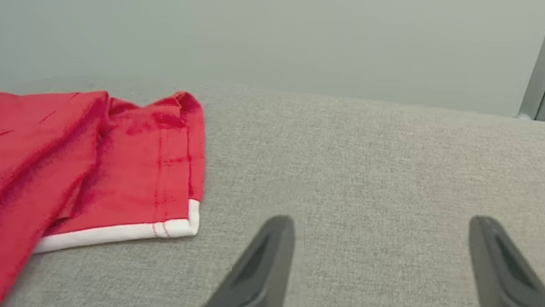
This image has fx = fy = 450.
The point at (283, 121) — depth? A rough figure will do.
Around 36 cm.
What's the depth of the point at (197, 100) in this frame? A rough figure will do.
40 cm.
Of the two, the point at (204, 75) and the point at (341, 106), which one is farther back?
My answer is the point at (204, 75).
Tell me: the point at (157, 167) or the point at (274, 29), which is nearer the camera?
The point at (157, 167), I think.
Camera-to-point at (540, 72) range? A rough figure will do.
Its depth is about 63 cm.
